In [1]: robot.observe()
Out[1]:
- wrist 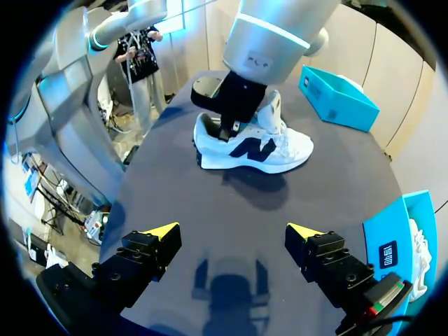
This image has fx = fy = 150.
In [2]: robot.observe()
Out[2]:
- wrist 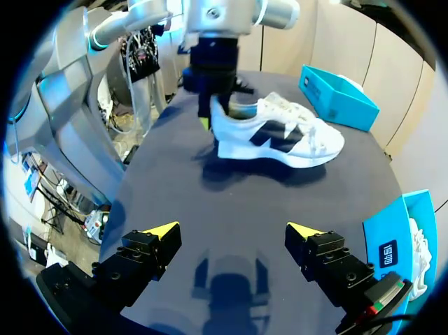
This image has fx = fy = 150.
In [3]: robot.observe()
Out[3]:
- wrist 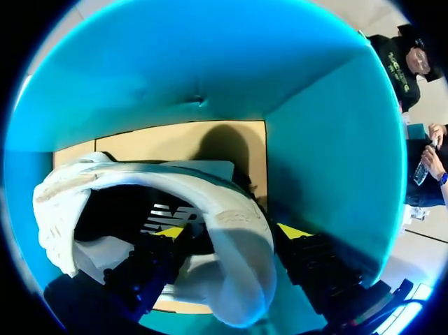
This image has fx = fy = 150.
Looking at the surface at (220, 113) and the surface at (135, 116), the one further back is the surface at (220, 113).
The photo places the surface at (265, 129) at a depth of 6 inches.
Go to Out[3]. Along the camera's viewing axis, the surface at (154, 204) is 4 inches out.
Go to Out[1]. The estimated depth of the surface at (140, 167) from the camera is 14 inches.
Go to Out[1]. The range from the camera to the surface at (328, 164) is 14 inches.
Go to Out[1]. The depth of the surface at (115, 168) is 22 inches.
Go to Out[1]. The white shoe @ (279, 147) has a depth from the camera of 12 inches.
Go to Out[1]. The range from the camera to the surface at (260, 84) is 7 inches.
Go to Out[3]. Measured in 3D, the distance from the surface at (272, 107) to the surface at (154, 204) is 5 inches.
